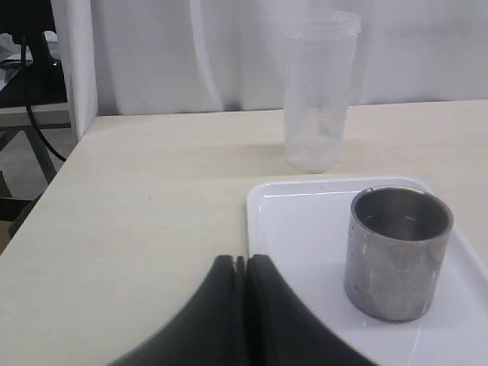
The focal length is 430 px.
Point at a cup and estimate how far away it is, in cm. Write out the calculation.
Position in the image: (401, 226)
Edges: (391, 320), (404, 187)
Apparent size = √((404 − 391)² + (320 − 187)²) = 134 px
True size ≈ 10.2 cm
Depth = focal length × true size ÷ apparent size = 430 × 10.2 ÷ 134 = 32.7 cm
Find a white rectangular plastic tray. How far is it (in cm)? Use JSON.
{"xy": [465, 351], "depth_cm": 30.7}
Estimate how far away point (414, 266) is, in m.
0.299
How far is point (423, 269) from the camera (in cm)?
30.2
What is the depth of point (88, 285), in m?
0.378
